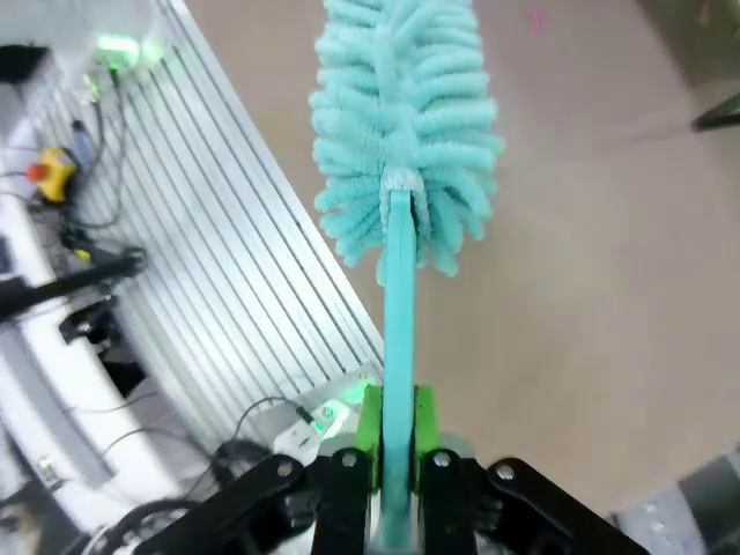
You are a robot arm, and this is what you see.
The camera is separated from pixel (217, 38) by 38.5 cm.
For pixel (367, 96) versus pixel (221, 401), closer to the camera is pixel (367, 96).
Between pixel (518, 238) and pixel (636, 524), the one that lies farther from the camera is pixel (636, 524).
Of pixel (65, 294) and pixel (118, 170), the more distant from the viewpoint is pixel (118, 170).
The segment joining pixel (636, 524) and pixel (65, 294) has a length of 172.8 cm.
